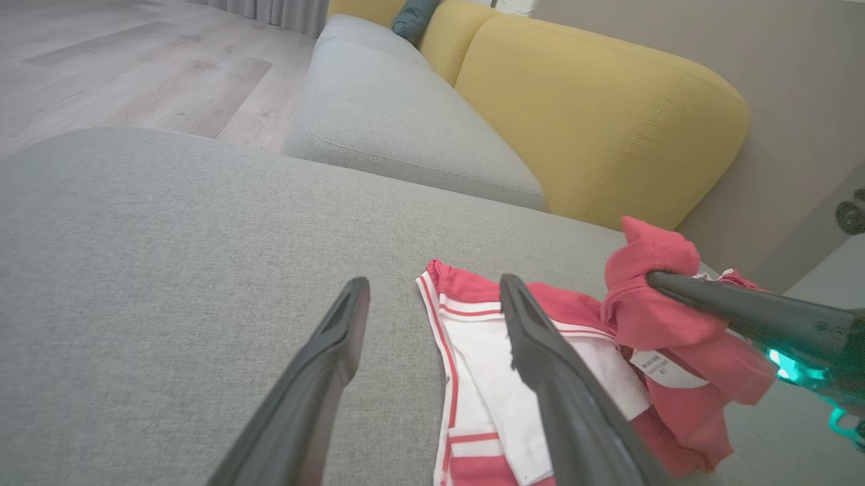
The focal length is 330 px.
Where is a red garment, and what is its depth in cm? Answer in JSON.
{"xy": [653, 322], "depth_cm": 17.1}
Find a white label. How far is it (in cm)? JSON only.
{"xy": [656, 365], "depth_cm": 19.5}
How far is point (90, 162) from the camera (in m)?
0.28
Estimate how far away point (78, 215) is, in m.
0.23
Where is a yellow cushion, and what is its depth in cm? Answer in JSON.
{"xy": [620, 119], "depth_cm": 65.9}
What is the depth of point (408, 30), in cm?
208.6
